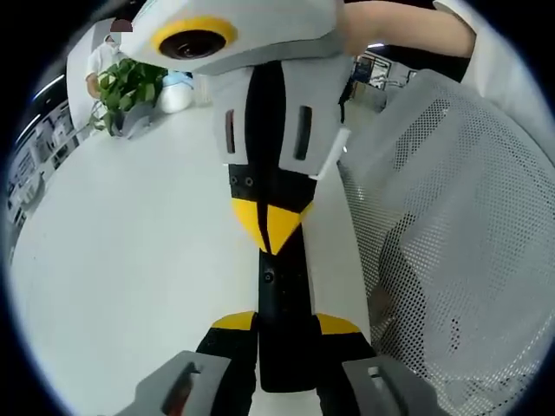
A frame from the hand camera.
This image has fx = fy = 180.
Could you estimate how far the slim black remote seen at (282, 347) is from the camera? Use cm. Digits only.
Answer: 9.1
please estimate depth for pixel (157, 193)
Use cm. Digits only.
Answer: 19.7
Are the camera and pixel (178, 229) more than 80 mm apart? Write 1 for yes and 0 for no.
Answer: 1
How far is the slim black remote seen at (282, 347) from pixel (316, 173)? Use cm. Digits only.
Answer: 10.0
